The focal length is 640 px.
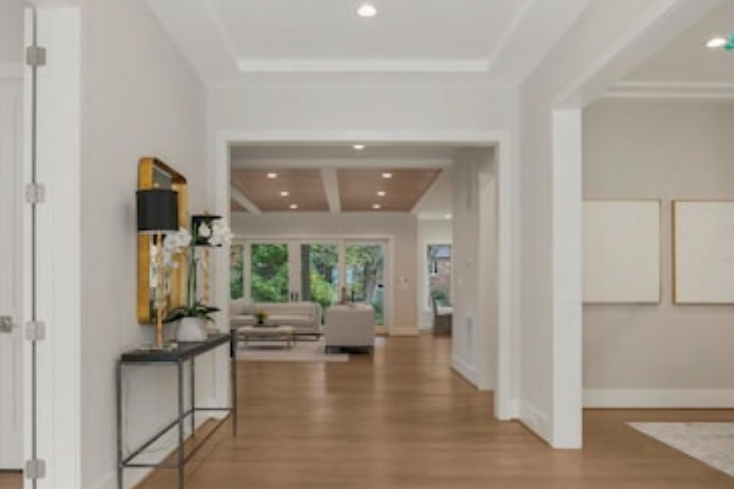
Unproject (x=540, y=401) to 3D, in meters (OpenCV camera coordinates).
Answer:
(1.26, 1.15, 4.65)

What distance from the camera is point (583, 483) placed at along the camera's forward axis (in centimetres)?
352

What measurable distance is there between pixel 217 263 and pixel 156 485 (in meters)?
2.17

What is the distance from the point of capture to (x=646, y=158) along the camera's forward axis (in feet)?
19.3

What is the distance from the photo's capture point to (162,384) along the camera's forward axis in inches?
153

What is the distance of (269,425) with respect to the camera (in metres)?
4.94

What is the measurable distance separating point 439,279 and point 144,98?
1342cm

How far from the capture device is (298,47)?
4.67 metres

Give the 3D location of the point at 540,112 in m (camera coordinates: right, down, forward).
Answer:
(1.25, -0.94, 4.73)

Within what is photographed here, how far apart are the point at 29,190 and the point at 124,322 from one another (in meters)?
0.89

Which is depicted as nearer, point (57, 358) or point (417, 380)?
point (57, 358)

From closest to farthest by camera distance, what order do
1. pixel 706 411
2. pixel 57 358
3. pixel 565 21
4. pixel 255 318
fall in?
pixel 57 358 < pixel 565 21 < pixel 706 411 < pixel 255 318

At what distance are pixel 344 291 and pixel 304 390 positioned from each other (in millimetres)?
7126

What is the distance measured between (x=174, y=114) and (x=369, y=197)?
7.48 meters

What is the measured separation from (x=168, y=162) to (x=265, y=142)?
4.17 ft

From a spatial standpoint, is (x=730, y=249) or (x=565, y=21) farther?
(x=730, y=249)

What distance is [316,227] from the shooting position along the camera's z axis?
14.2m

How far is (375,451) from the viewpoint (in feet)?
13.7

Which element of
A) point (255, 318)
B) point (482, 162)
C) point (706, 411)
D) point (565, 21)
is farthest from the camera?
point (255, 318)

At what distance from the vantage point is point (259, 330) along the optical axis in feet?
36.8

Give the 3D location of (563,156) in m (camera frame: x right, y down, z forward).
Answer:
(1.34, -0.59, 4.50)

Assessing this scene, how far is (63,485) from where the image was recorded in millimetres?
2666

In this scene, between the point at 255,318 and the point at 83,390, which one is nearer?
the point at 83,390
